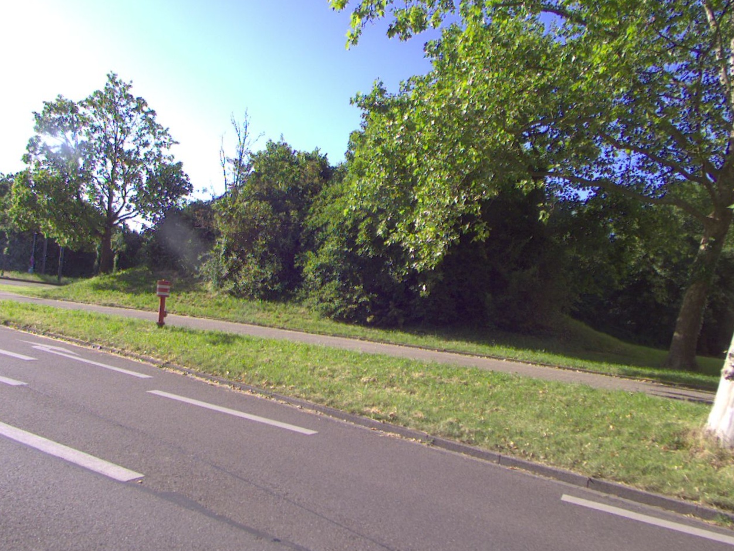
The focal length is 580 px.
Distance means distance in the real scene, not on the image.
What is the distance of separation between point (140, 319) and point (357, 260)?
7684 mm

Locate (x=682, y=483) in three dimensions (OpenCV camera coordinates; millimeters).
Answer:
(3368, 2159, 6402)

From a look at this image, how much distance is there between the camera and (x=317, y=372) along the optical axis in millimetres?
10874

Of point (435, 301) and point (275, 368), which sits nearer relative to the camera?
point (275, 368)

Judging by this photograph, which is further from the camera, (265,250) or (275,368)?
(265,250)

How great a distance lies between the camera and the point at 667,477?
6.54 m

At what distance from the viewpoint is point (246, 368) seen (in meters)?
11.1

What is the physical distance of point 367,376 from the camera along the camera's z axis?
423 inches

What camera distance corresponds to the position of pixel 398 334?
1911cm

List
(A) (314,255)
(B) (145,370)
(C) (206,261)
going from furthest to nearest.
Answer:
1. (C) (206,261)
2. (A) (314,255)
3. (B) (145,370)

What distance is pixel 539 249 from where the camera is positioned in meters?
21.8

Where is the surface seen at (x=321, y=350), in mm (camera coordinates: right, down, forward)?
(-1052, 1652, 13144)

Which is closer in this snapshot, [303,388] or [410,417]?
[410,417]

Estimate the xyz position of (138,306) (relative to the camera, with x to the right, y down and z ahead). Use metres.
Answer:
(-9.31, 1.22, 22.89)

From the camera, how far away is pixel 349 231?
68.9 ft

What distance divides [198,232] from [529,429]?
77.6ft

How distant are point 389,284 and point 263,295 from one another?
570cm

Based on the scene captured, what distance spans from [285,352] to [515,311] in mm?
10279

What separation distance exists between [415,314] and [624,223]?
9031mm

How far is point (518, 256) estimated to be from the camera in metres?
20.6

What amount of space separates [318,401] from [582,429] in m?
3.83

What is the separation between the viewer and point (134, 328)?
48.8 feet

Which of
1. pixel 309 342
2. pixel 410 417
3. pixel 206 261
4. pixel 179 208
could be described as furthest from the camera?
pixel 179 208
